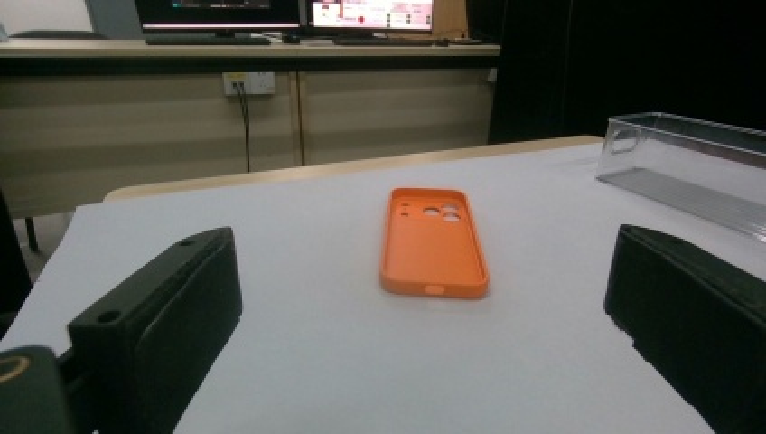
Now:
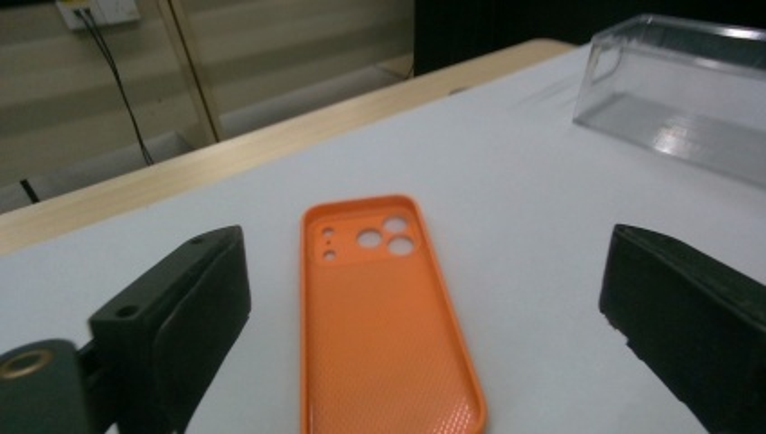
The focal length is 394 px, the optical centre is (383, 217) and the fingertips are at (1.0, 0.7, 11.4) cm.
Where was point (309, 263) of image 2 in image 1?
[392, 216]
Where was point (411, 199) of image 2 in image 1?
[464, 195]
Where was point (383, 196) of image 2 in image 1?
[446, 190]
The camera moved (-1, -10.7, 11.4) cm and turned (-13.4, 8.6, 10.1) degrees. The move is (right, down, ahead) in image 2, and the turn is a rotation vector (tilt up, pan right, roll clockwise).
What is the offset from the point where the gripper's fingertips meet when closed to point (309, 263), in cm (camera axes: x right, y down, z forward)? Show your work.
In image 1: (392, 216)
Lens distortion: small
Without the rotation = (392, 216) rotated by (13.4, -8.6, -10.1) degrees = (323, 126)
Parallax in y = 126 - 263 = -137 px
Pixels from centre = 126 - 217 = -91 px
Depth = (focal length * move down - pixels from centre * move ahead) / parallax = (394 * (-10.7) - (-91) * 11.4) / (-137) = (-4215.8 - (-1037.4)) / (-137) = -3178.4 / (-137) = 23.2 cm
Right of the camera = (x - centre x) * depth / focal length = (309 - 383) * 23.2 / 394 = -4.4 cm
Down from the camera = (y - centre y) * depth / focal length = (263 - 217) * 23.2 / 394 = 2.7 cm
Offset = (right, down, depth) - fingertips = (-4.4, 2.7, 23.2) - (1.0, 0.7, 11.4) = (-5.4, 2.0, 11.8) cm
Would the fingertips close on that exact spot? no
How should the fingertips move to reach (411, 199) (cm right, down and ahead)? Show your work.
In image 1: (464, 195)
Lens distortion: small
Without the rotation = (464, 195) rotated by (13.4, -8.6, -10.1) degrees = (393, 92)
Parallax in y = 92 - 199 = -107 px
Pixels from centre = 92 - 217 = -125 px
Depth = (focal length * move down - pixels from centre * move ahead) / parallax = (394 * (-10.7) - (-125) * 11.4) / (-107) = (-4215.8 - (-1425)) / (-107) = -2790.8 / (-107) = 26.1 cm
Right of the camera = (x - centre x) * depth / focal length = (411 - 383) * 26.1 / 394 = 1.9 cm
Down from the camera = (y - centre y) * depth / focal length = (199 - 217) * 26.1 / 394 = -1.2 cm
Offset = (right, down, depth) - fingertips = (1.9, -1.2, 26.1) - (1.0, 0.7, 11.4) = (0.9, -1.9, 14.7) cm
Would the fingertips close on that exact spot? no
